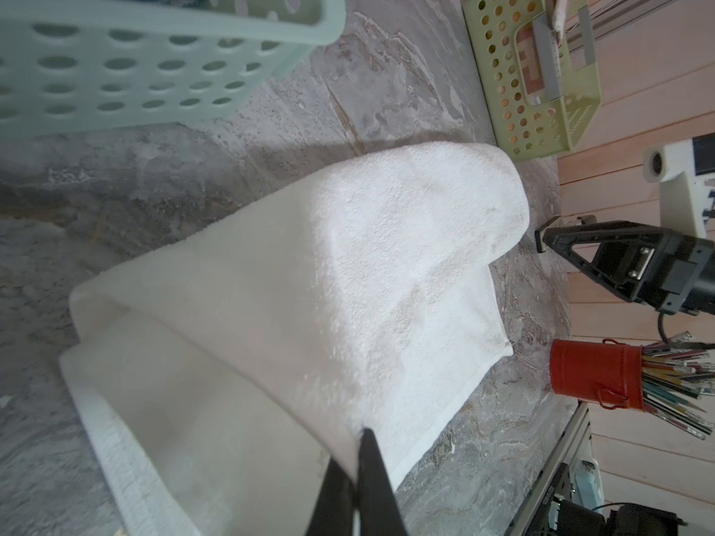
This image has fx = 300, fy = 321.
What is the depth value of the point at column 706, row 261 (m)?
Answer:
It's roughly 0.261 meters from the lens.
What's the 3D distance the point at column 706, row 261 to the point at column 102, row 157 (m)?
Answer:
Around 0.433 meters.
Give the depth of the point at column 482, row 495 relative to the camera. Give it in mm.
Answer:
Its depth is about 330 millimeters.
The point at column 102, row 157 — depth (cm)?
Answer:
Maybe 12.8 centimeters.
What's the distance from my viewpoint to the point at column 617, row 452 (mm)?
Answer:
Estimated at 654 millimeters.
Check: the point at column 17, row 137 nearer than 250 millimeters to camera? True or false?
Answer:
true
